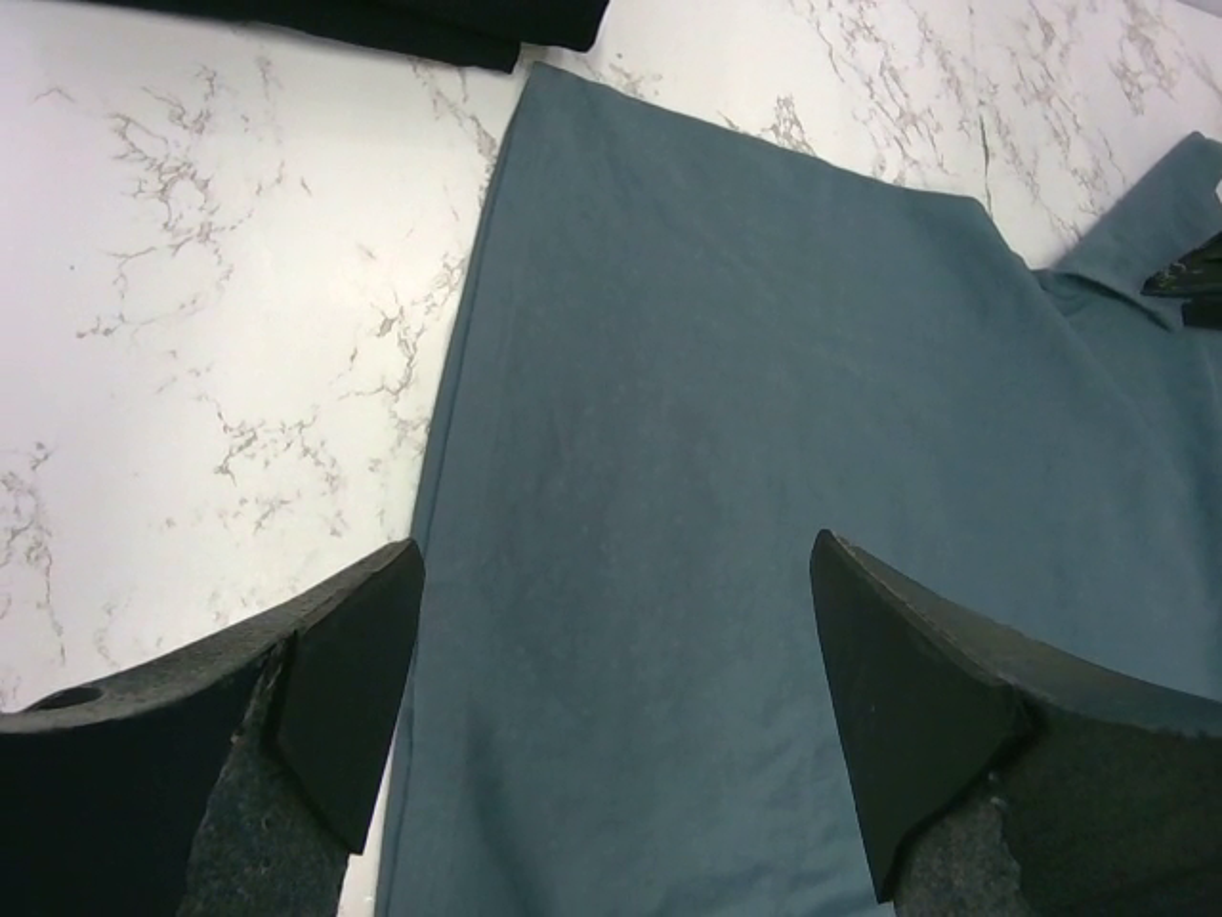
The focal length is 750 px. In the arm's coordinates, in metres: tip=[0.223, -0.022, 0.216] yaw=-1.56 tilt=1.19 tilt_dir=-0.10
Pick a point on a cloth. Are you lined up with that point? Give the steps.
Cloth: pixel (732, 344)
Going straight down, the gripper lands at: (496, 631)
Offset right in the image ≈ 0.122 m
Offset up in the image ≈ 0.158 m
Image right, in the arm's axes = (cos(yaw), sin(yaw)) = (cos(-1.56), sin(-1.56)) = (0.011, -1.000)
Image up, in the arm's axes = (-sin(yaw), cos(yaw)) = (1.000, 0.011)
Move = offset right · image right + offset up · image up = 0.122 · (0.011, -1.000) + 0.158 · (1.000, 0.011) = (0.159, -0.120) m
Target = tip + move = (0.223, -0.022) + (0.159, -0.120) = (0.382, -0.142) m
Distance to move = √(0.159² + (-0.120)²) = 0.199 m
Lined up (within 0.02 m)? 0.199 ≥ 0.02, so no
